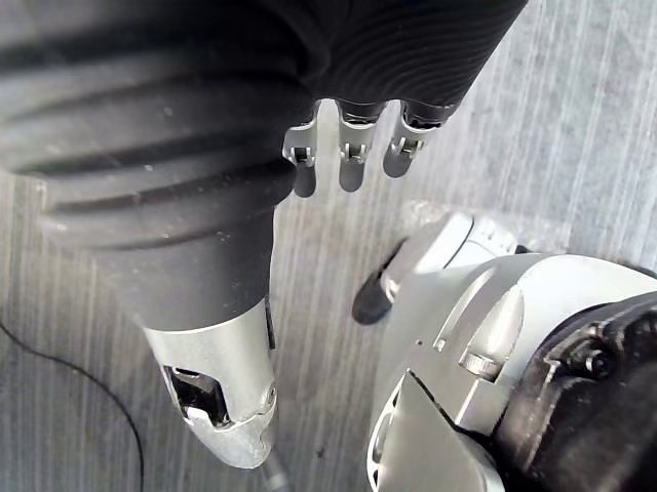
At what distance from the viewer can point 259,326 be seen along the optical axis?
0.068 m

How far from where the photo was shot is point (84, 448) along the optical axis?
78.0 cm

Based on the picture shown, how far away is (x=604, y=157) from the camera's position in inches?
19.63

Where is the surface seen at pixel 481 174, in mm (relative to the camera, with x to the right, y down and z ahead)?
(283, -148, 539)

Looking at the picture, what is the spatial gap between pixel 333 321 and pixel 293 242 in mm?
177

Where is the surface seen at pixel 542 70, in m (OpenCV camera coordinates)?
(0.371, -0.317, 0.510)

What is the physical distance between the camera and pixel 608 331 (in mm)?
79

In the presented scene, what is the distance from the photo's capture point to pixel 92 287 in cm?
73.1

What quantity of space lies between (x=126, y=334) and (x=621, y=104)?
1.053 meters

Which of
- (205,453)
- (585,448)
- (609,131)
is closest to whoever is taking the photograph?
(585,448)

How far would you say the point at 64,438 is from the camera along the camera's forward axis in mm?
795

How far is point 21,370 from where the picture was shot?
0.811 metres

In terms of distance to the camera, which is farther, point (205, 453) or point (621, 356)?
point (205, 453)

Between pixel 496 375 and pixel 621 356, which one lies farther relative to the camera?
pixel 496 375

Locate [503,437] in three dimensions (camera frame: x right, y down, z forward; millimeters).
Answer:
(54, 52, 91)

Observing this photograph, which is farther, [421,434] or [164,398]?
[164,398]

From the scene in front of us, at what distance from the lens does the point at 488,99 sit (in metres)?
0.530

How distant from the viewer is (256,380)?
7.0 centimetres

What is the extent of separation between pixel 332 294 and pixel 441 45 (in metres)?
0.552

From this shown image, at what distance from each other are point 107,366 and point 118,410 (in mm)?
109

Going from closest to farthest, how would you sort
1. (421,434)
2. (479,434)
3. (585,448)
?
(585,448)
(479,434)
(421,434)

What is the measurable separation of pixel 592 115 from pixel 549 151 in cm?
8.5

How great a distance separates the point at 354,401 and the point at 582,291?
0.579 m
